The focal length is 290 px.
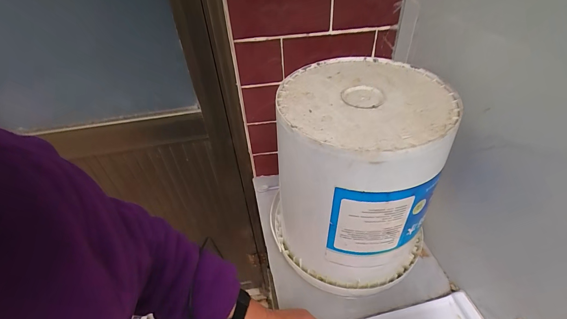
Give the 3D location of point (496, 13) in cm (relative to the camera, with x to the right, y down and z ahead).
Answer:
(37.9, -26.1, 51.0)

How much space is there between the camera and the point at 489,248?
0.551 metres

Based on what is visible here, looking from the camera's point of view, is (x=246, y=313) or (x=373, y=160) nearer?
(x=373, y=160)

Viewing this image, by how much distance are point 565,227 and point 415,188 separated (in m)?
0.336

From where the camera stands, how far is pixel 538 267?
522 millimetres

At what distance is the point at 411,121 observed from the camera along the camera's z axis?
382 mm

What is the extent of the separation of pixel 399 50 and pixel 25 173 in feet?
2.112

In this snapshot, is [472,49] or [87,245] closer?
[87,245]

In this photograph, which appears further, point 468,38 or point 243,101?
point 243,101

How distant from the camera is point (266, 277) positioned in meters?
1.185

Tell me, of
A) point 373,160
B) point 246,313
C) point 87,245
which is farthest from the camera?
point 246,313

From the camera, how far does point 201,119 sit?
0.688m

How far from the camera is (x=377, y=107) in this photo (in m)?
0.412

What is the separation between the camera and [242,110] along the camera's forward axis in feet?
2.278

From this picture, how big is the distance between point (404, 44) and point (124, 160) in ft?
2.388

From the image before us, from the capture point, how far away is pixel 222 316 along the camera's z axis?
385 millimetres

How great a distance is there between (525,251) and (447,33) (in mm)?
431

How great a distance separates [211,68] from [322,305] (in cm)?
54.1

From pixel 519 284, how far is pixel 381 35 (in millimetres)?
554

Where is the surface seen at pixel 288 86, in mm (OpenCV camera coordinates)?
(8, -120, 473)

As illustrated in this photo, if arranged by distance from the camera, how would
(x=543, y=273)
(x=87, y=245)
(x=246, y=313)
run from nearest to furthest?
(x=87, y=245)
(x=246, y=313)
(x=543, y=273)

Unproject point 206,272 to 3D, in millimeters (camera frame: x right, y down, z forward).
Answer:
(-106, 156, 397)

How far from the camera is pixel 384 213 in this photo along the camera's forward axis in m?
0.408
